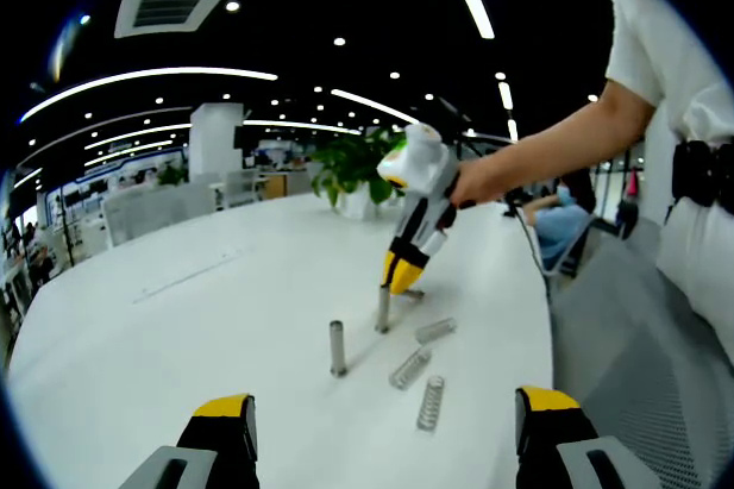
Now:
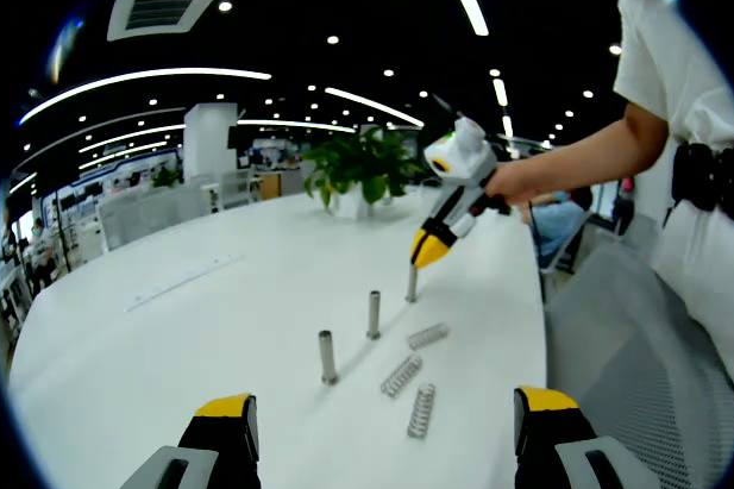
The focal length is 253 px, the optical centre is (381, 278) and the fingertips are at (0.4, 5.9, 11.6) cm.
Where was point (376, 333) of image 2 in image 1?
[385, 327]
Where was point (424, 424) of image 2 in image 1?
[434, 416]
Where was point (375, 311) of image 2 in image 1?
[384, 305]
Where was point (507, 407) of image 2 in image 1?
[509, 406]
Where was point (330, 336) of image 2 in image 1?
[340, 326]
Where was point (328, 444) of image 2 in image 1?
[336, 436]
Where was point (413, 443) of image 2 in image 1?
[422, 435]
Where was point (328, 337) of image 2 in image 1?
[339, 327]
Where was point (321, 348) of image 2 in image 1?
[332, 338]
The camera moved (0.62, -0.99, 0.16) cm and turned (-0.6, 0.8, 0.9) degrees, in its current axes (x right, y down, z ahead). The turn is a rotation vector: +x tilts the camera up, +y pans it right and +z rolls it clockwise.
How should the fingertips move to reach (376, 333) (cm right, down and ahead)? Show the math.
Match in image 1: (385, 327)
Lens distortion: small
With the camera's turn undone = (385, 327) rotated by (0.6, -0.8, -0.9) degrees = (382, 324)
Disparity in y = 324 - 333 = -9 px, too small to triangulate
Depth by eye ≈ 28.7 cm
Right of the camera ≈ -0.6 cm
Down from the camera ≈ 6.4 cm
From the fingertips = (right, down, depth) - fingertips = (-0.6, 6.4, 28.7) - (0.4, 5.9, 11.6) = (-1.0, 0.5, 17.1) cm
Would closing now pinch that exact spot? no
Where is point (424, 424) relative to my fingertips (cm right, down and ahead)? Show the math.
Match in image 1: (434, 416)
Lens distortion: too large to triangulate
Depth by eye ≈ 18.5 cm
Right of the camera ≈ 3.6 cm
Down from the camera ≈ 12.2 cm
From the fingertips = (right, down, depth) - fingertips = (3.6, 12.2, 18.5) - (0.4, 5.9, 11.6) = (3.2, 6.3, 6.9) cm
Would closing now pinch that exact spot? no
